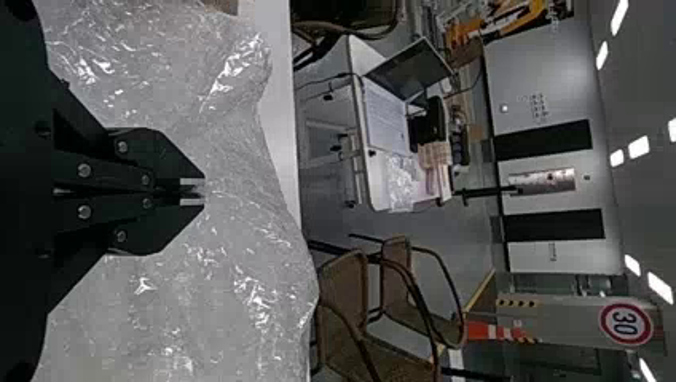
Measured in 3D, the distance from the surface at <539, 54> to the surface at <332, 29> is 27.7 ft.
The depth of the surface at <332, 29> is 4.1 ft.
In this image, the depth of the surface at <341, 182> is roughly 7.8 ft.
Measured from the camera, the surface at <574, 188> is 25.6 ft away.
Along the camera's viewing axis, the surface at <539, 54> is 25.9 ft out.
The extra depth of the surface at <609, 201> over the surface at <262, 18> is 22.7 ft.
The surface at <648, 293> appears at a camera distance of 20.2 ft.
